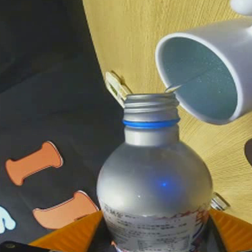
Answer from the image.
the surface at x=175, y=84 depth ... 0.124 meters.
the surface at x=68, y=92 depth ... 0.723 meters.
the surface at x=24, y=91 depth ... 0.709 meters.
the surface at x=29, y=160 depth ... 0.653 meters.
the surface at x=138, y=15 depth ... 0.239 meters.
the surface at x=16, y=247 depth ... 0.072 meters.
